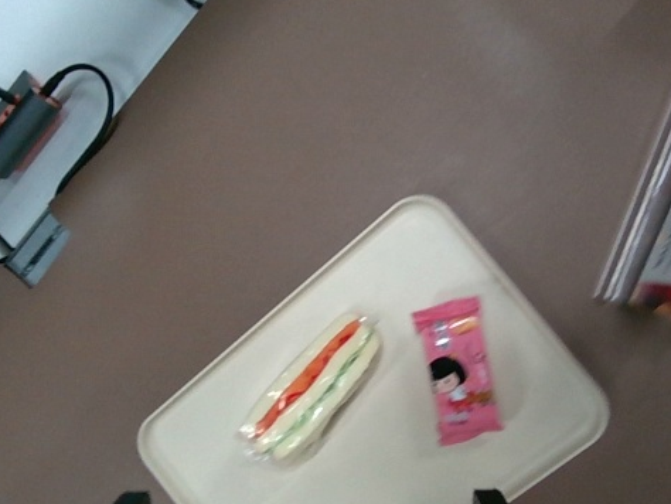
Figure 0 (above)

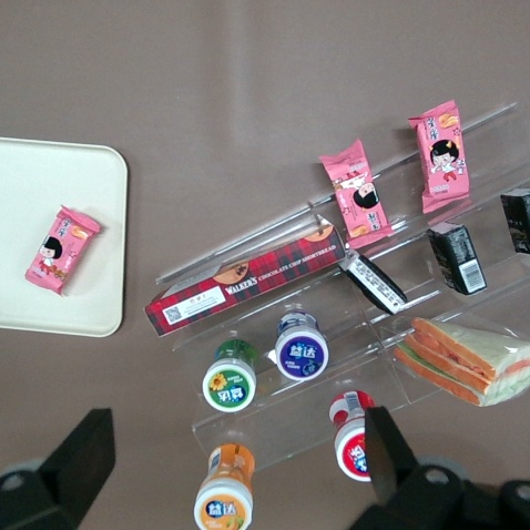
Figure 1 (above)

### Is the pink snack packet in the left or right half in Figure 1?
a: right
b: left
b

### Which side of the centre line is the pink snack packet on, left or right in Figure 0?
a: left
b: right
b

